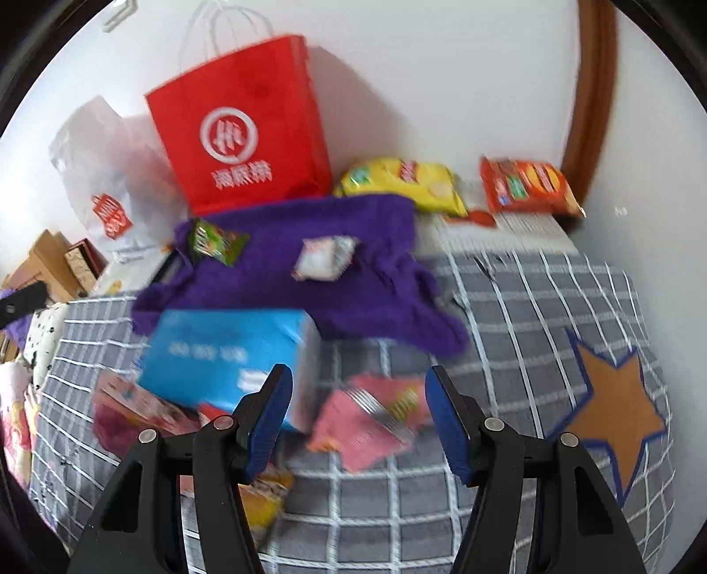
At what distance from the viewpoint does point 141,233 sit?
0.353 metres

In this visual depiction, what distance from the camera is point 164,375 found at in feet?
0.566

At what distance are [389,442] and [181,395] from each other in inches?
5.99

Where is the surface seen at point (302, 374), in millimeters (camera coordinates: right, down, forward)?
(-39, 51, 181)

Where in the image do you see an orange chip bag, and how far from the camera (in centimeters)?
[526, 186], 35.5 centimeters

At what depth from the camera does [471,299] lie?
0.257 meters

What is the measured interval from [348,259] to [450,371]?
159 millimetres

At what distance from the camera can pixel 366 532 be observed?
13.8cm

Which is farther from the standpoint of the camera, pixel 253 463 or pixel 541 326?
pixel 541 326

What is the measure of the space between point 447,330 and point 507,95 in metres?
0.411

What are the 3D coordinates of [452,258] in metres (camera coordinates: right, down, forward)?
(0.107, -0.048, 0.294)

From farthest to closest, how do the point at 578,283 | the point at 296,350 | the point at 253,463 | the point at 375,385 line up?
the point at 578,283 > the point at 296,350 > the point at 375,385 > the point at 253,463

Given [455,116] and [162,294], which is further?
[455,116]

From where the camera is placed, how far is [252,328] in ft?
0.634

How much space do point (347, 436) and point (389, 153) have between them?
0.429 metres

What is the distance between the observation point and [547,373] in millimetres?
196

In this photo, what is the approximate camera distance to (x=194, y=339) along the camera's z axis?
0.190 m

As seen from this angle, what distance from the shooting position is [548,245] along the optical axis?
0.314 meters

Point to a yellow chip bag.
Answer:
[407, 181]
